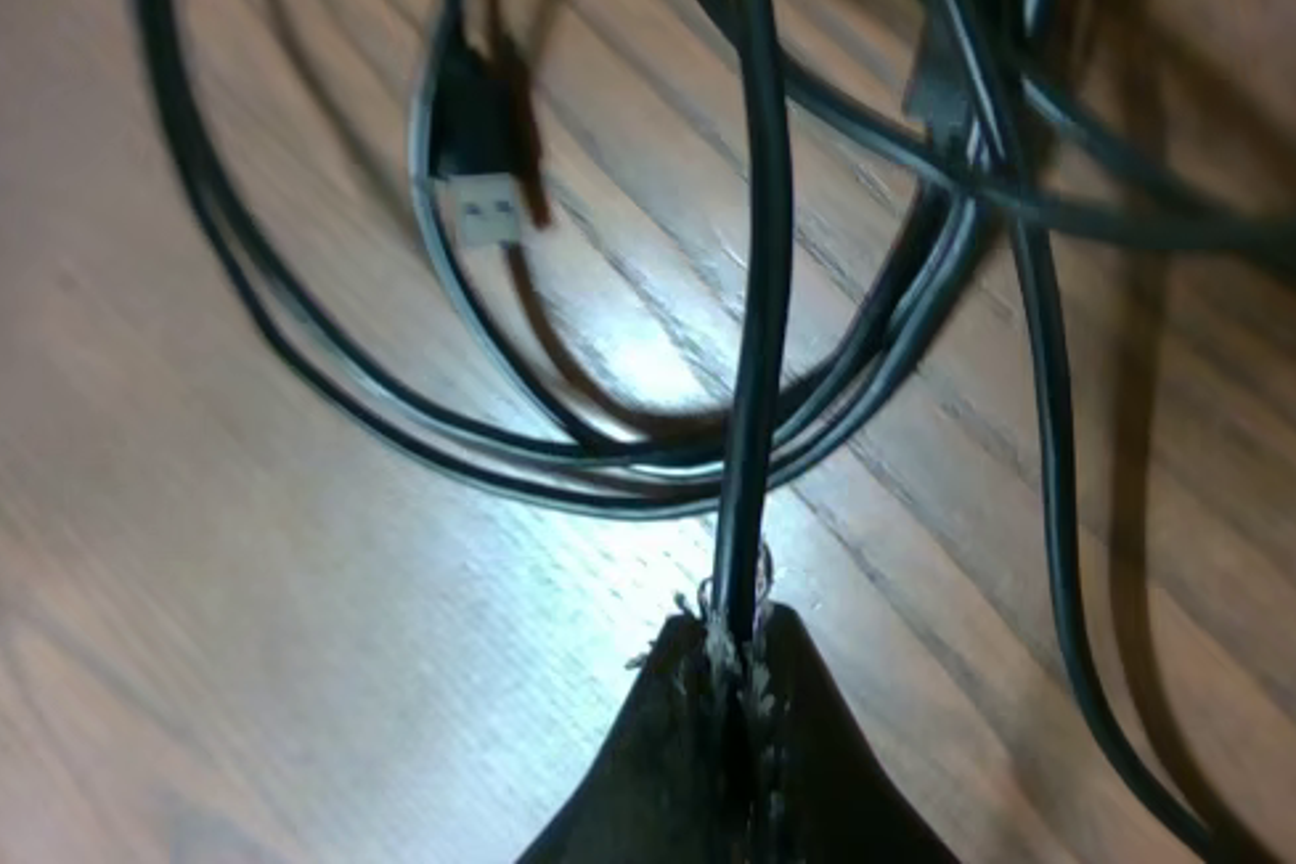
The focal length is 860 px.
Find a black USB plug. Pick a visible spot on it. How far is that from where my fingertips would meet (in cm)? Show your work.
Where the fingertips would meet: pixel (710, 698), depth ≈ 9.5 cm
Black USB plug: pixel (475, 157), depth ≈ 15.5 cm
Ahead = object depth − fingertip depth = 15.5 − 9.5 = 6.0 cm
Right of the fingertips ≈ -4.3 cm
Down from the fingertips ≈ -7.5 cm
Straight-line distance = √(ahead² + right² + down²) = √(6.0² + (-4.3)² + (-7.5)²) = 10.5 cm
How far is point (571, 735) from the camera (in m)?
0.192
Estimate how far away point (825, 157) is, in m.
0.138
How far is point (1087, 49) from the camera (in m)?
0.120
